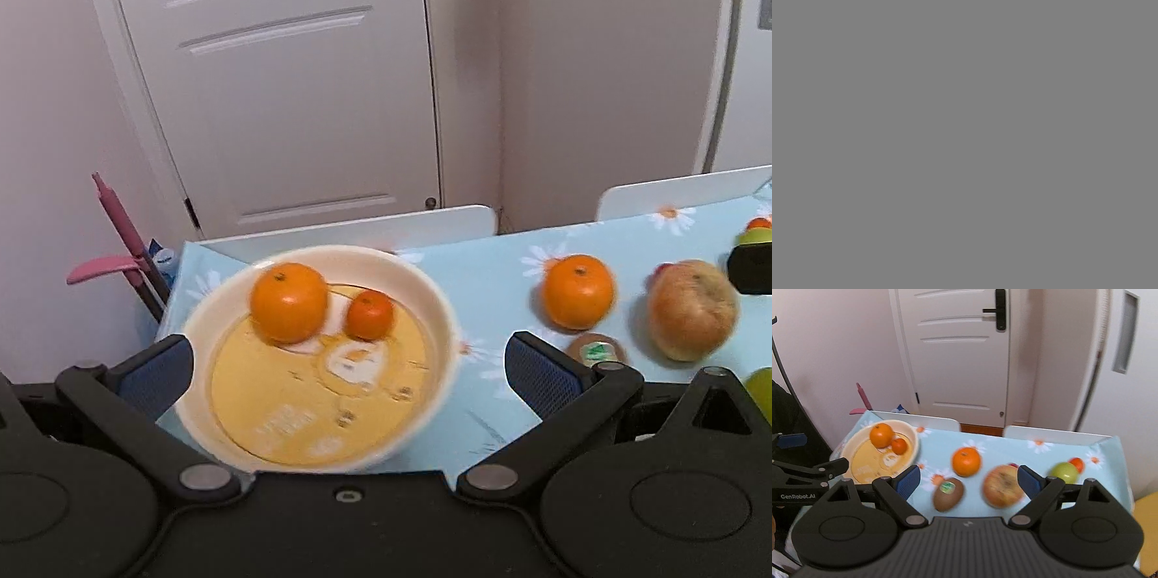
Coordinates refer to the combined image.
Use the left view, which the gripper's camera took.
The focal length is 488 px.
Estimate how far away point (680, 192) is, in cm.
40.2
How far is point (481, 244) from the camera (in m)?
0.423
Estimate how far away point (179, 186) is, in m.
1.408
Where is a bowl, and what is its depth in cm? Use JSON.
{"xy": [440, 318], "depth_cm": 33.4}
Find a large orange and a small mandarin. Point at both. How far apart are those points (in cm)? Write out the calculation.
Large orange: pixel (288, 301), depth ≈ 34.0 cm
Small mandarin: pixel (369, 315), depth ≈ 34.1 cm
Offset across the image ≈ 5.8 cm
Depth offset = 34.1 − 34.0 = 0.1 cm
Total distance = √(offset across the image² + depth offset²) = √(5.8² + 0.1²) = 5.8 cm
